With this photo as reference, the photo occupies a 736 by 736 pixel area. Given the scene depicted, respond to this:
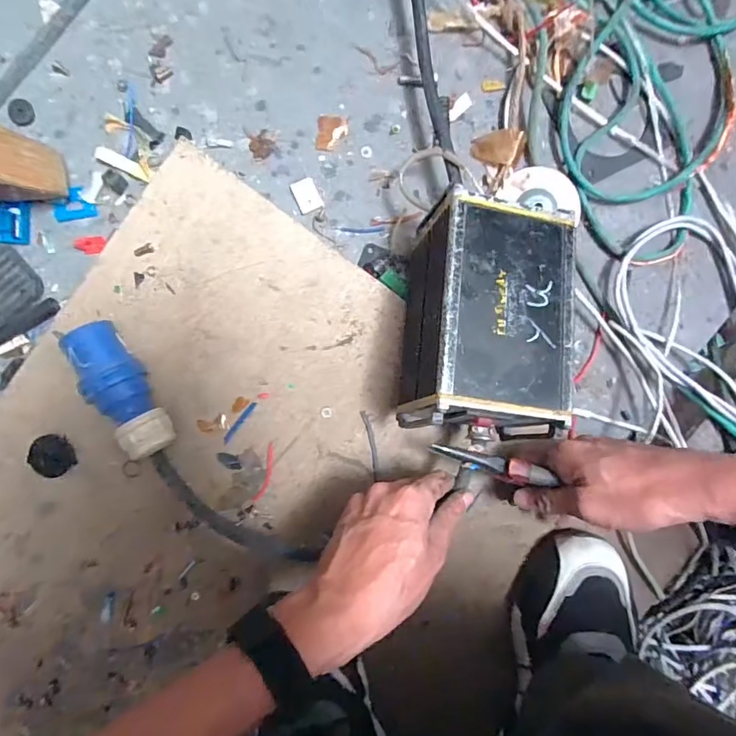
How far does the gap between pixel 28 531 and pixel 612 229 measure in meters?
0.61

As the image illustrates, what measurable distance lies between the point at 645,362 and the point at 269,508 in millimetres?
371

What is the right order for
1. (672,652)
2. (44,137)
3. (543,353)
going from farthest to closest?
(672,652) → (44,137) → (543,353)

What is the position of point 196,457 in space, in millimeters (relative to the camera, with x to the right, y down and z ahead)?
(-155, 81, 427)

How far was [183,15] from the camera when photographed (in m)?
0.42

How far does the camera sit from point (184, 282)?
0.41 m

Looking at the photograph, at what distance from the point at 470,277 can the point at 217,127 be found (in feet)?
0.91

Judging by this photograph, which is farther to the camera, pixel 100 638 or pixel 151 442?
pixel 100 638

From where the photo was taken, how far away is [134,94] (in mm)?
418

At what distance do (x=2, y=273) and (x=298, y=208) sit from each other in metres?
0.26

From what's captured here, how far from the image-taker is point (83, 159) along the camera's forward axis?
42.5 centimetres

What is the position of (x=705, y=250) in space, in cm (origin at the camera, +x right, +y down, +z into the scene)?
(32.4, -11.2, 45.3)

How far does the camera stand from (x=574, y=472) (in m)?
0.34

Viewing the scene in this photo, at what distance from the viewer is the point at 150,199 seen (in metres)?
0.40

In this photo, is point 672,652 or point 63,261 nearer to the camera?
point 63,261

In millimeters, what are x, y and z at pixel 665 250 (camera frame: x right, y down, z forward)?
(286, -113, 455)

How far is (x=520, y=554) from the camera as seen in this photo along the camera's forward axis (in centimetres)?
44.3

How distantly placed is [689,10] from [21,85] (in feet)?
1.97

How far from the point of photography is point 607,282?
1.481 ft

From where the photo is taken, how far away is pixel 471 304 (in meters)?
0.32

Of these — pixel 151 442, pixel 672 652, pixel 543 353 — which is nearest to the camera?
pixel 543 353
